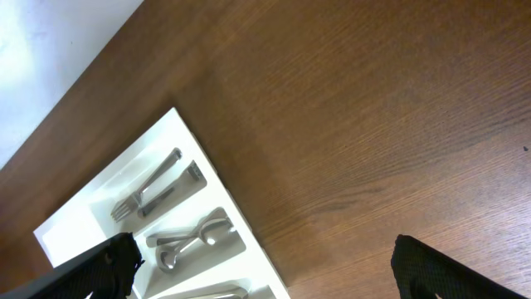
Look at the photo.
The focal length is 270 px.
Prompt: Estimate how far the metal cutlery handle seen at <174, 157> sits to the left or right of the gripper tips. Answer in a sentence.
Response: That's 143 mm left.

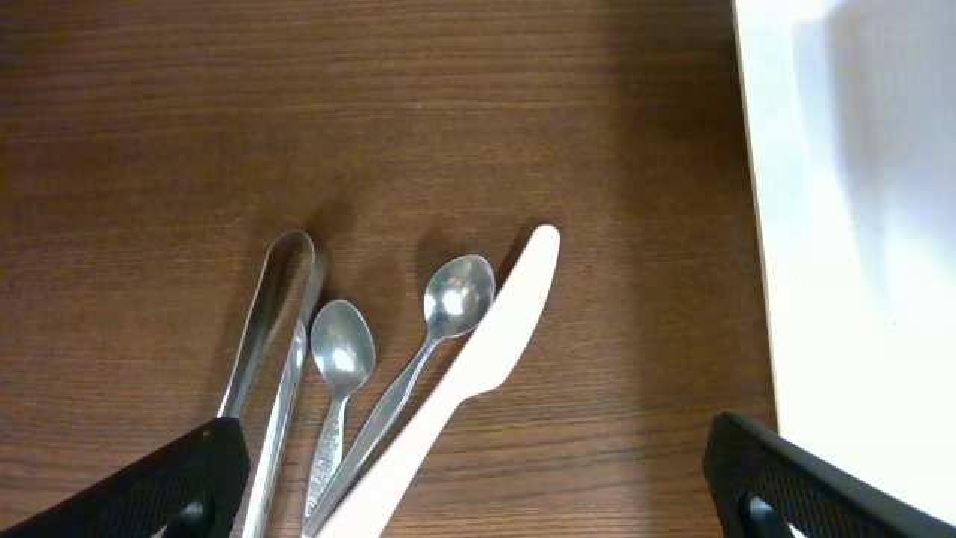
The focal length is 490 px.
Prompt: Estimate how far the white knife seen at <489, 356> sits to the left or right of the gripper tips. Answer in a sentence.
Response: That's 5 mm right.

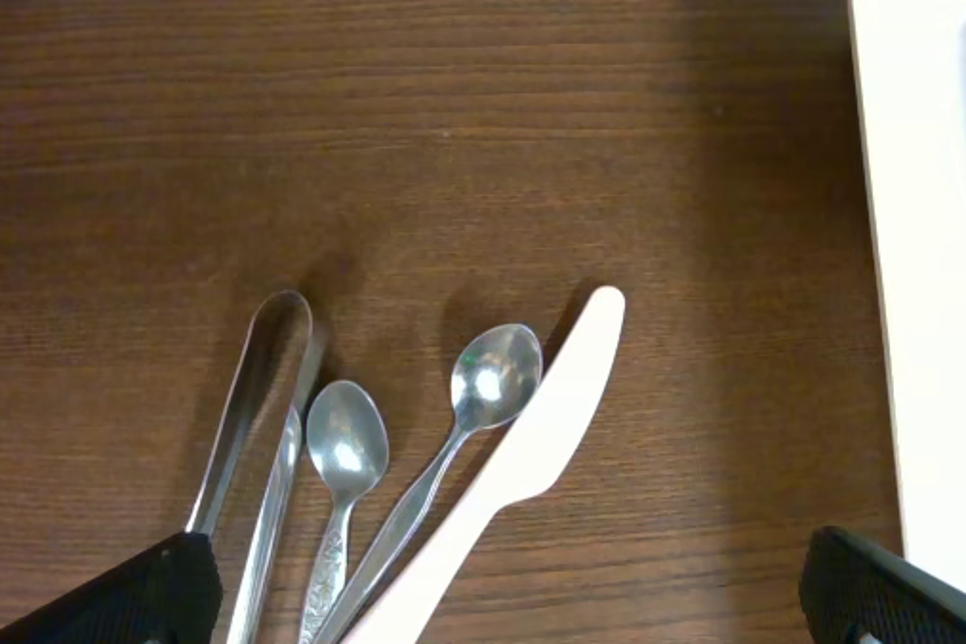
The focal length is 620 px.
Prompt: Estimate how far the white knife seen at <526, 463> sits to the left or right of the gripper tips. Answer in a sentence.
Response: That's 5 mm right.

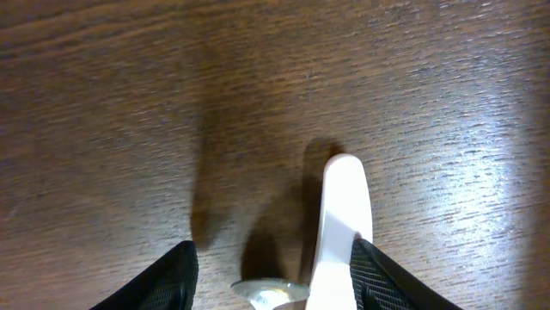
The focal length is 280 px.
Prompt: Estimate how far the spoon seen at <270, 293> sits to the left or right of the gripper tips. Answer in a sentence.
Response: That's 1 mm left.

